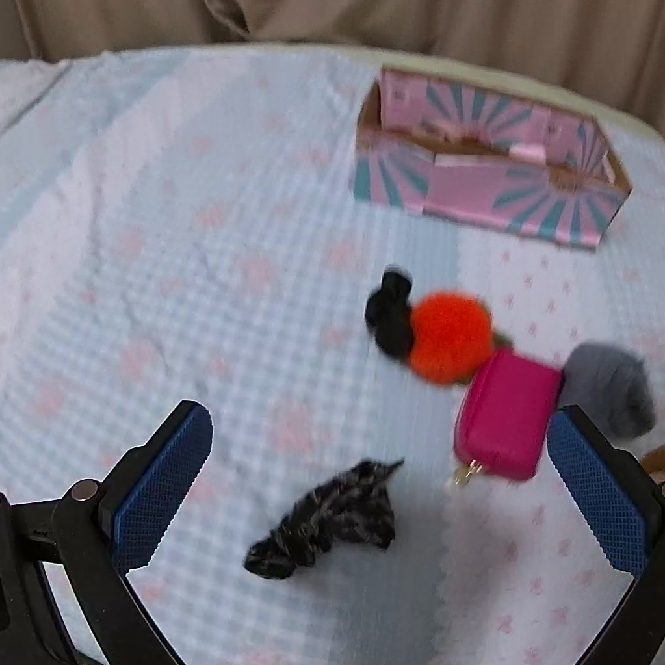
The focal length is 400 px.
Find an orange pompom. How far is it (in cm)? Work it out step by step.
Position in the image: (451, 324)
Opposite edges: (449, 384), (453, 292)
Apparent size = sqrt((453 - 449)^2 + (384 - 292)^2) = 92 px
True size ≈ 7.5 cm
Distance = focal length * true size / apparent size = 400 * 7.5 / 92 = 32.6 cm
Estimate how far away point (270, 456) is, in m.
0.283
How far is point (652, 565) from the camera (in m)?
0.045
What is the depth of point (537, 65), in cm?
79.5
